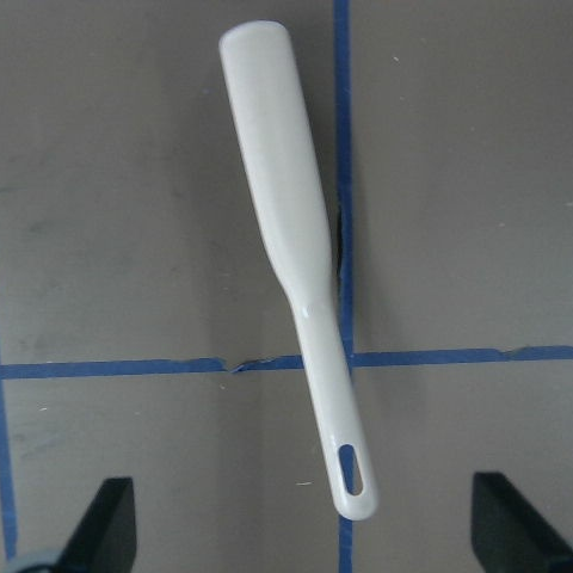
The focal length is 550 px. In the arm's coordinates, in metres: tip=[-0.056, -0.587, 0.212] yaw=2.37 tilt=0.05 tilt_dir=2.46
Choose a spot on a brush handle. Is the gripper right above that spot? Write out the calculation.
Brush handle: at (254, 50)
Spot straight below the gripper: (263, 344)
Error right in the image ≈ -0.004 m
Error up in the image ≈ 0.172 m
Image right, in the arm's axes = (cos(yaw), sin(yaw)) = (cos(2.37), sin(2.37)) = (-0.717, 0.697)
Image up, in the arm's axes = (-sin(yaw), cos(yaw)) = (-0.697, -0.717)
Move = error right × image right + error up × image up = -0.004 × (-0.717, 0.697) + 0.172 × (-0.697, -0.717) = (-0.117, -0.126) m
Goal = tip + move = (-0.056, -0.587) + (-0.117, -0.126) = (-0.173, -0.713) m
Length of the move = √((-0.117)² + (-0.126)²) = 0.172 m
Lined up (within 0.02 m)? 0.172 ≥ 0.02, so no
